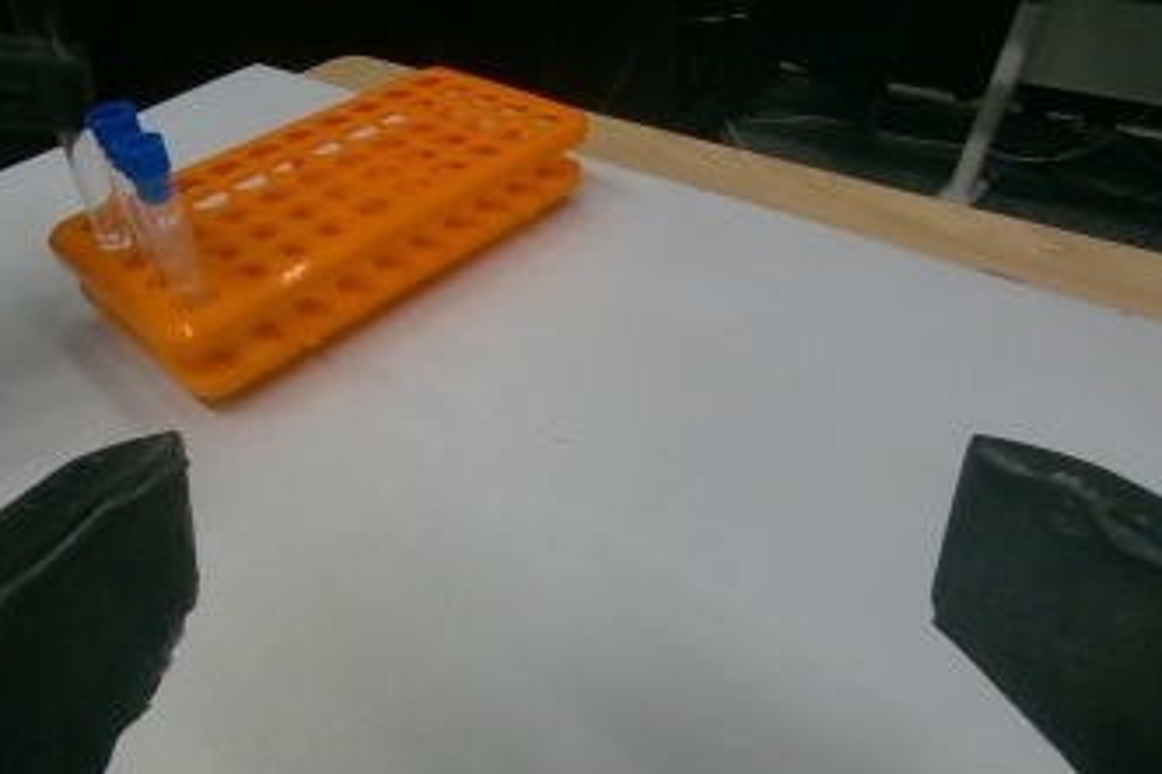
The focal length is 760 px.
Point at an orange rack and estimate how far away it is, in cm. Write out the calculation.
Location: (355, 201)
Edges: (115, 321), (579, 116)
Apparent size = sqrt((579 - 115)^2 + (321 - 116)^2) = 507 px
Real size ≈ 24.2 cm
Distance from the camera = focal length * real size / apparent size = 760 * 24.2 / 507 = 36.3 cm
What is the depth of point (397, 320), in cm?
35.3
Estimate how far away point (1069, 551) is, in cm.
6.9
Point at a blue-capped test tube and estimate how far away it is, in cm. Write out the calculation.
Location: (138, 152)
Edges: (132, 134), (189, 307)
Apparent size = sqrt((189 - 132)^2 + (307 - 134)^2) = 182 px
Real size ≈ 6.3 cm
Distance from the camera = focal length * real size / apparent size = 760 * 6.3 / 182 = 26.3 cm
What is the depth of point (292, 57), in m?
1.281
